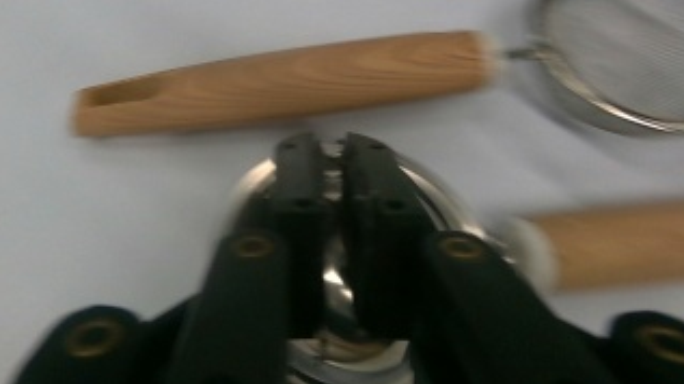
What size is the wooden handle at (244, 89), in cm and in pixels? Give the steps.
True span ≈ 11.7 cm
Endpoints: (74, 116), (488, 53)
Apparent span = √((488 - 74)² + (116 - 53)²) = 419 px
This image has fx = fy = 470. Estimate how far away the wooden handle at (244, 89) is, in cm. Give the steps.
Distance from the camera = focal length · true span / apparent span = 470 · 11.7 / 419 = 13.1 cm
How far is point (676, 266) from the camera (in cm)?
12.4
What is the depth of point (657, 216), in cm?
12.7
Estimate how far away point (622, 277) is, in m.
0.122
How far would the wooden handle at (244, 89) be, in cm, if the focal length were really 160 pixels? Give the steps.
Distance from the camera = focal length · true span / apparent span = 160 · 11.7 / 419 = 4.5 cm
